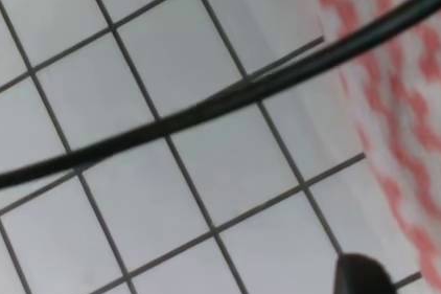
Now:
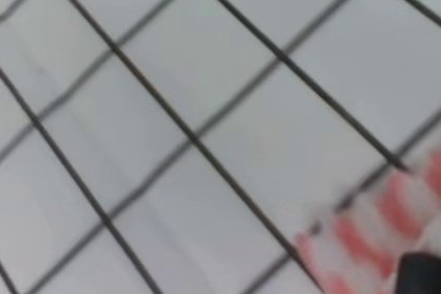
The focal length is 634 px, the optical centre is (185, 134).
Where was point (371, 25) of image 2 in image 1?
out of view
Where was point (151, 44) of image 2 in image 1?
out of view
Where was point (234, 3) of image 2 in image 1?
out of view
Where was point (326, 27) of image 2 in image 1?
out of view
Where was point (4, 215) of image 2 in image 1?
out of view
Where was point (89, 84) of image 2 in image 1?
out of view
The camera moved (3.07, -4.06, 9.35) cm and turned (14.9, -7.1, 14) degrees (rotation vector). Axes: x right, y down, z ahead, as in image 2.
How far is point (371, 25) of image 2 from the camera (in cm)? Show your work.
Same point in image 1: out of view, so can't triangulate
Depth ~ 18.2 cm
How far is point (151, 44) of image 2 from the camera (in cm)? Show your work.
Same point in image 1: out of view, so can't triangulate
Depth ~ 20.6 cm
